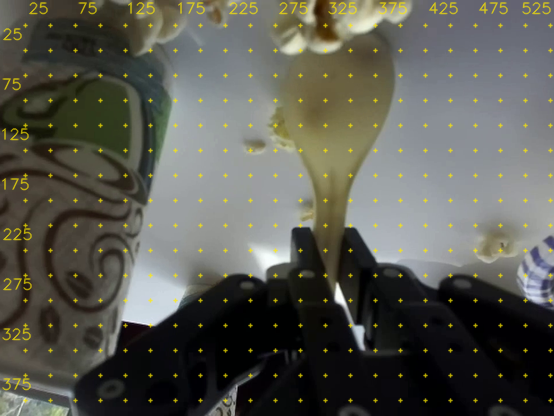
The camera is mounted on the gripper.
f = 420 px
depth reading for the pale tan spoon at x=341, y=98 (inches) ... 5.6
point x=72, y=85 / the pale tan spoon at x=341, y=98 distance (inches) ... 3.3
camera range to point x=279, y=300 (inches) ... 4.8
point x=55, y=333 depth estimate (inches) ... 3.6
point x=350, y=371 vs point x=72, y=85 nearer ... point x=350, y=371
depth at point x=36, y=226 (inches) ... 3.7
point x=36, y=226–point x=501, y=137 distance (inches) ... 6.0
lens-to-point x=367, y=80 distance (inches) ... 5.5
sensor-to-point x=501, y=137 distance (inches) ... 6.3
